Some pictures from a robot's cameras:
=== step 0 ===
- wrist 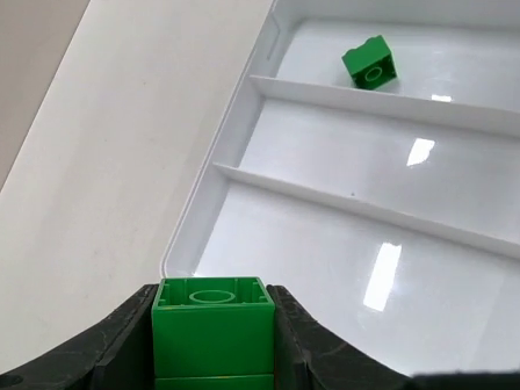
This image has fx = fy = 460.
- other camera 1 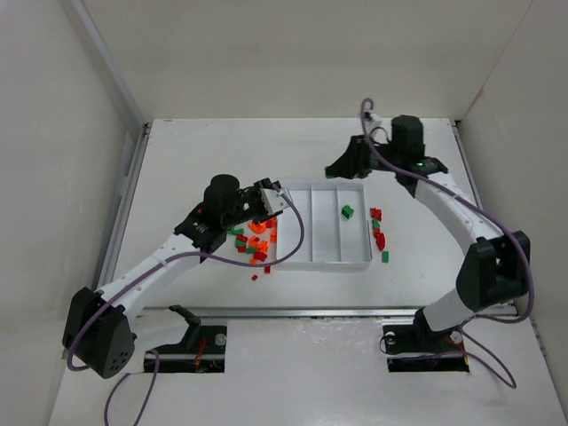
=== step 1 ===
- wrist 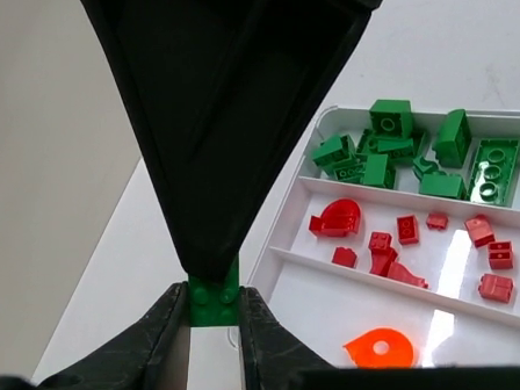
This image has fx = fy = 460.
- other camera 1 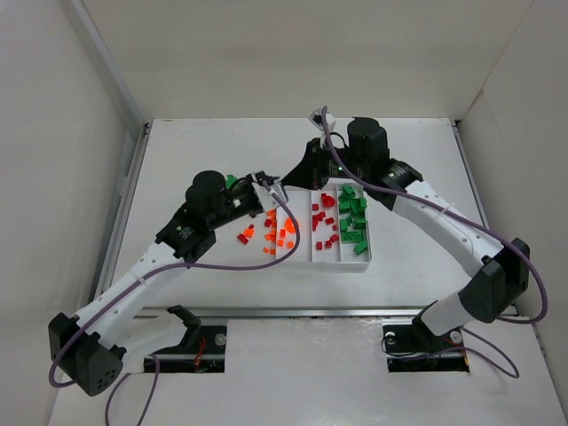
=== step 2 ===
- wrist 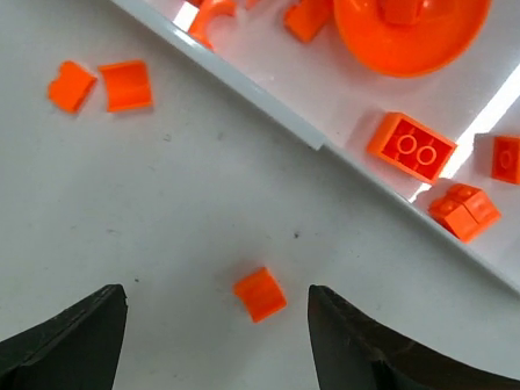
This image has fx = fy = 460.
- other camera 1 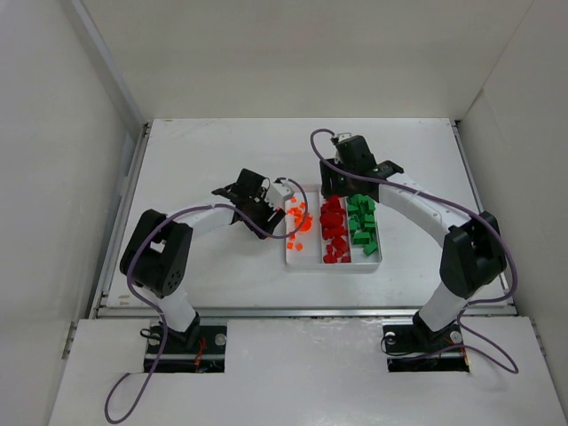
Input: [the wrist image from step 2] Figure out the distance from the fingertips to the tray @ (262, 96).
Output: Around 6.4 cm
